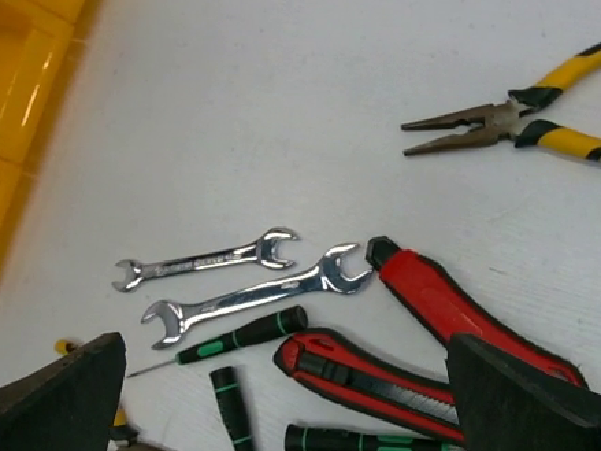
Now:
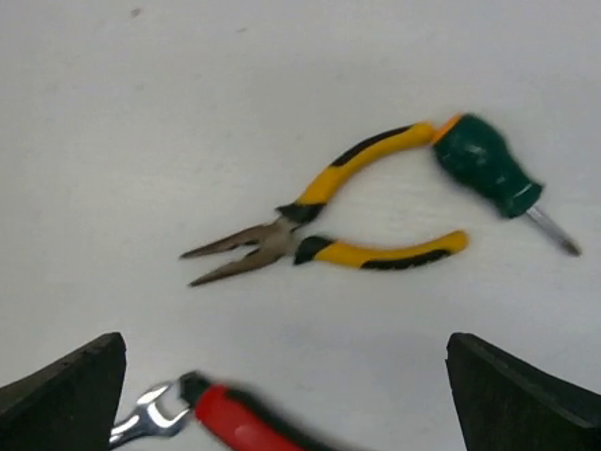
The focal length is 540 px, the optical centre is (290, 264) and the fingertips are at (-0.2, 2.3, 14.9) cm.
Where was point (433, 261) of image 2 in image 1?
out of view
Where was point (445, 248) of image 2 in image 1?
out of view
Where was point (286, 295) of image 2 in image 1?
[501, 177]
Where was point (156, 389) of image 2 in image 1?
[345, 246]
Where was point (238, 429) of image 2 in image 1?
[424, 291]
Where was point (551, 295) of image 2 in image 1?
out of view
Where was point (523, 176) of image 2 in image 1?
out of view
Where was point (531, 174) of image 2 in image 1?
out of view
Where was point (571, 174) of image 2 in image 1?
out of view
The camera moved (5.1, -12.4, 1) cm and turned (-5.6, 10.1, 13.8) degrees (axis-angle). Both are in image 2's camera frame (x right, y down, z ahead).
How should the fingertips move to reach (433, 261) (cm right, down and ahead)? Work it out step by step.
Match in image 1: out of view, so can't triangulate
Depth ~ 29.7 cm
Right of the camera = (x - centre x) * depth / focal length = (433 - 290) * 29.7 / 540 = 7.9 cm
Down from the camera = (y - centre y) * depth / focal length = (261 - 264) * 29.7 / 540 = -0.2 cm
Offset = (right, down, depth) - fingertips = (7.9, -0.2, 29.7) - (-0.2, 2.3, 14.9) = (8.1, -2.5, 14.8) cm
Between the fingers? no
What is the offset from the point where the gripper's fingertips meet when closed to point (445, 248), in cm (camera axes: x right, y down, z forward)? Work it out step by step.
Match in image 1: out of view, so can't triangulate
Depth ~ 28.9 cm
Right of the camera = (x - centre x) * depth / focal length = (445 - 290) * 28.9 / 540 = 8.3 cm
Down from the camera = (y - centre y) * depth / focal length = (248 - 264) * 28.9 / 540 = -0.9 cm
Offset = (right, down, depth) - fingertips = (8.3, -0.9, 28.9) - (-0.2, 2.3, 14.9) = (8.5, -3.2, 14.0) cm
Between the fingers? no
